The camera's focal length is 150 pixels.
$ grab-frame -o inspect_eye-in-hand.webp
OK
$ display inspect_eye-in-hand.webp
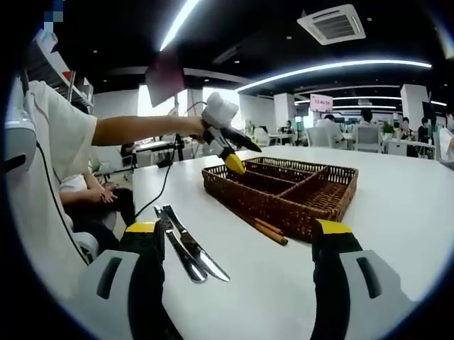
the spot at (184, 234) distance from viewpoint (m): 0.2
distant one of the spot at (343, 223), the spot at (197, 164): spot at (197, 164)
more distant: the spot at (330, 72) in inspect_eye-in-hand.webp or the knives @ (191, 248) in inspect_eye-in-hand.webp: spot at (330, 72) in inspect_eye-in-hand.webp
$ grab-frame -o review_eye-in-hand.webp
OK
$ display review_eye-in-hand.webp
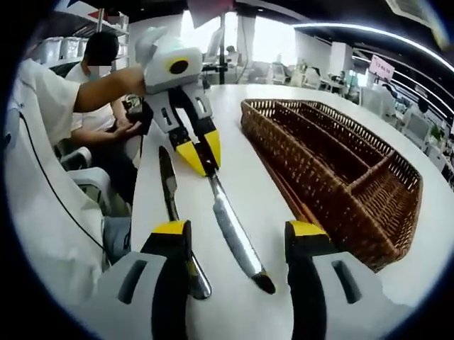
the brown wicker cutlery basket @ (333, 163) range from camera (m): 0.2
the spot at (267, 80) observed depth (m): 2.9
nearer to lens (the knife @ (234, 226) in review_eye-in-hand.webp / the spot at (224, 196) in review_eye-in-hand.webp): knife @ (234, 226) in review_eye-in-hand.webp
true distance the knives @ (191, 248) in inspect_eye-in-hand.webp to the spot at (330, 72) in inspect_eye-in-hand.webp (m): 5.0
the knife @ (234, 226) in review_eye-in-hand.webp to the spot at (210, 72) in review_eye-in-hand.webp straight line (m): 0.9
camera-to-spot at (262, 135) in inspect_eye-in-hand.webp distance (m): 3.7
